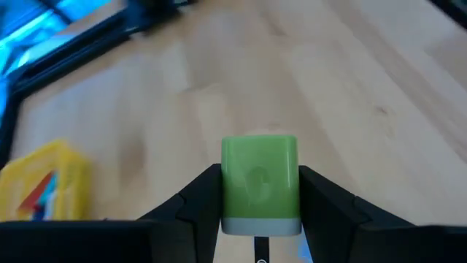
[request] What would you say the width of the green charger at column 260, row 156 is?
[reply] I'd estimate 1.1 inches.
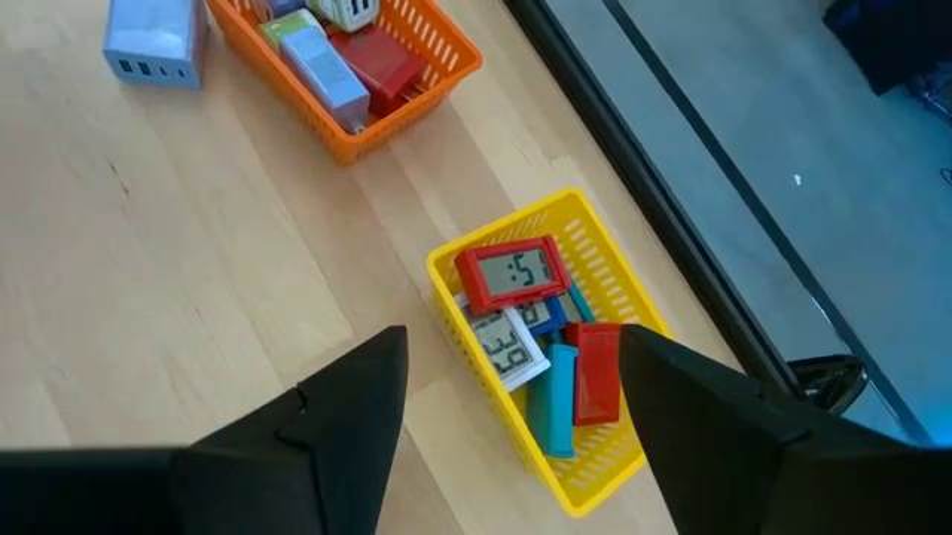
[request] What would you say the width of the red digital clock at column 513, row 274 is?
[reply] I'd estimate 1.4 inches.
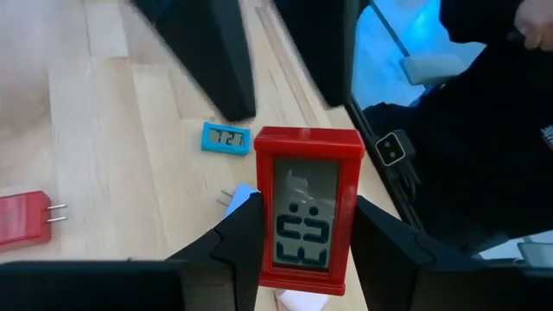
[request] What would you say the width of the grey display at column 306, row 177 is?
[reply] I'd estimate 0.8 inches.
